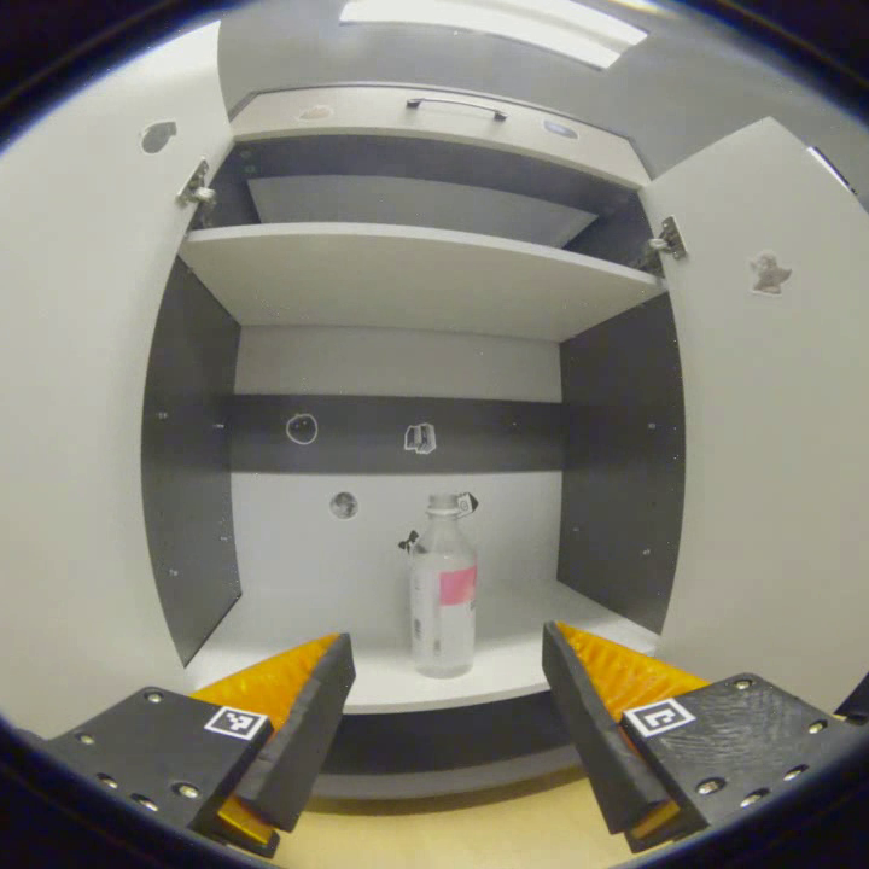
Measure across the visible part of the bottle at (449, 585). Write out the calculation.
Real span ≈ 5.9 cm
Edge pixels: (410, 585), (476, 585)
Span in pixels = 476 - 410 = 66 px
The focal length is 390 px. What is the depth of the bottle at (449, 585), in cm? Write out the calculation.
Distance from the camera = focal length × real span / span in pixels = 390 × 5.9 / 66 = 34.9 cm
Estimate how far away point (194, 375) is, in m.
0.362
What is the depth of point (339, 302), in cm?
45.0
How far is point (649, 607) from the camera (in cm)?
36.7
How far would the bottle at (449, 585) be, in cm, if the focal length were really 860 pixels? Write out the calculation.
Distance from the camera = focal length × real span / span in pixels = 860 × 5.9 / 66 = 76.9 cm
